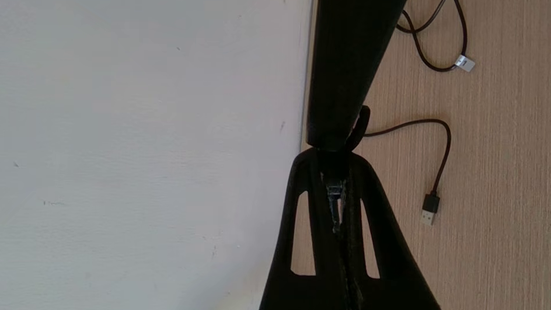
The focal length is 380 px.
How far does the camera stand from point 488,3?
0.36m

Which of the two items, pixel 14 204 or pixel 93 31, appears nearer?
pixel 14 204

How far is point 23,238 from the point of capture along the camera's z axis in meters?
0.31

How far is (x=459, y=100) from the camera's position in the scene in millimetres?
360

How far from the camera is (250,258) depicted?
0.45 meters

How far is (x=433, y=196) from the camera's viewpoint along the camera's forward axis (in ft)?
1.17

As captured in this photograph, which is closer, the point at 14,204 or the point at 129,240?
the point at 14,204

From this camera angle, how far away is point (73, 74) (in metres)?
0.35

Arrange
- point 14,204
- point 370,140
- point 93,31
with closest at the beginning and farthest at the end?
point 14,204
point 93,31
point 370,140

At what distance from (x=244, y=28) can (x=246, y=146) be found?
14.2cm

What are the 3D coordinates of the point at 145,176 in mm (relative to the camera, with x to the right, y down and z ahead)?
(-127, 21, 377)

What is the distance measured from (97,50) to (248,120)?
0.17 metres

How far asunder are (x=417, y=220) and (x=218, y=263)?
0.716 feet

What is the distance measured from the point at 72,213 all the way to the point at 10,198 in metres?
0.04

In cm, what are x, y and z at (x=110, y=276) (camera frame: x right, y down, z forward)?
(-15.1, 11.1, 35.0)

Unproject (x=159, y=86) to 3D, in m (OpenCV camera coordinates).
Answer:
(-0.117, -0.069, 0.395)

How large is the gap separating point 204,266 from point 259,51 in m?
0.26

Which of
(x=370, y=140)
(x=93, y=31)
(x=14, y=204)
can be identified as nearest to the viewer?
(x=14, y=204)

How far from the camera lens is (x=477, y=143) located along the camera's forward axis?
339 mm

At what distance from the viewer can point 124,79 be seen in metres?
0.37

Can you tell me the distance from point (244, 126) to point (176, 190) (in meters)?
0.11

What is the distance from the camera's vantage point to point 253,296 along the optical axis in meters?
0.45

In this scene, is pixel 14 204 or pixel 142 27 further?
pixel 142 27
